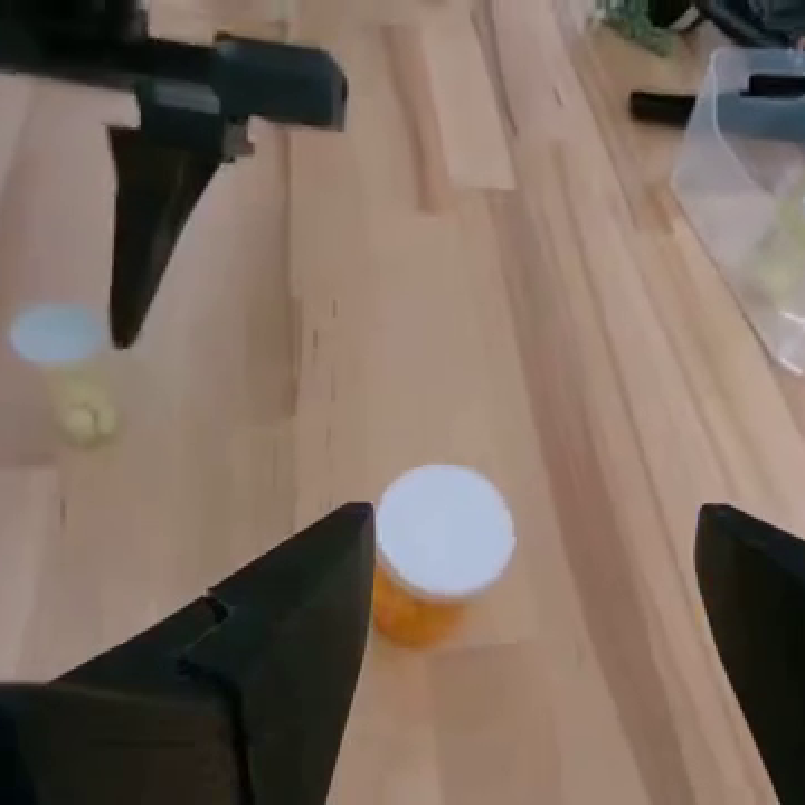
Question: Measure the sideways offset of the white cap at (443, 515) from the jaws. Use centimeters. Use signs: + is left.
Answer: 2.2

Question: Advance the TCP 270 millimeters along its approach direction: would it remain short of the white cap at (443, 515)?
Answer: No.

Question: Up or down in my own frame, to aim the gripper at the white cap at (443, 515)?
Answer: down

